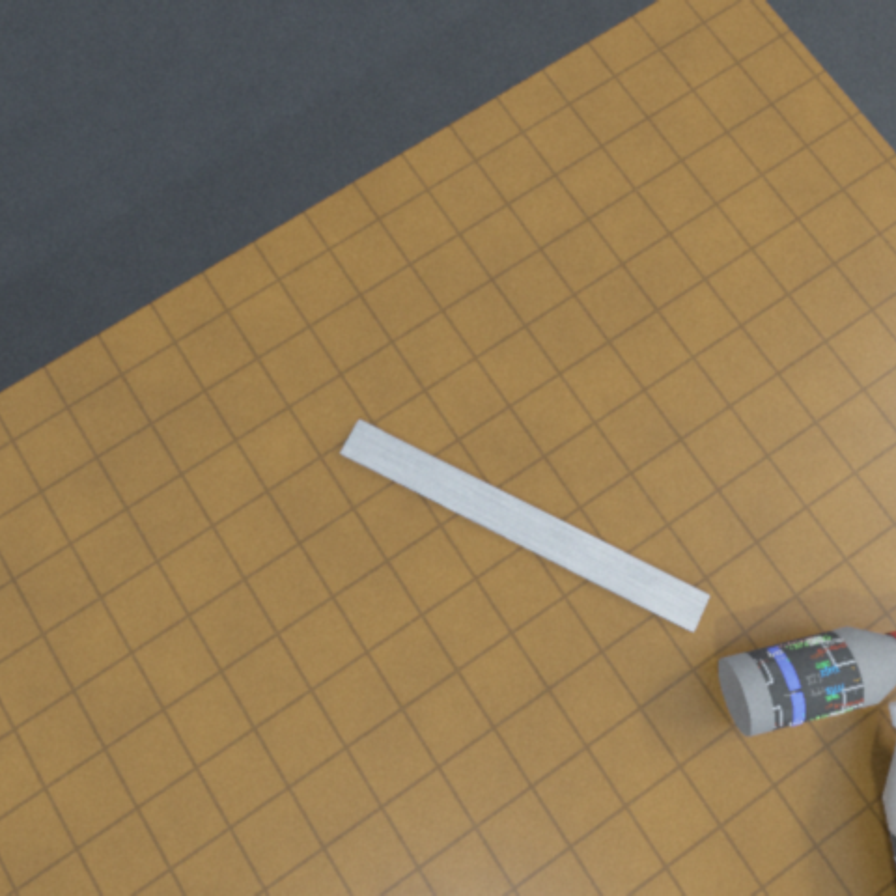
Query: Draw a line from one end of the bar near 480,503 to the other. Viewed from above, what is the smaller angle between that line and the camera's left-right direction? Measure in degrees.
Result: 27
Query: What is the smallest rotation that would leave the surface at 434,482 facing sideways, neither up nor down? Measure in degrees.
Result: 90
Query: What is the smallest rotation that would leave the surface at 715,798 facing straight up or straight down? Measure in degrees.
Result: 0
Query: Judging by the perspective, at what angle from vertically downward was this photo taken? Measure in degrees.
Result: 12
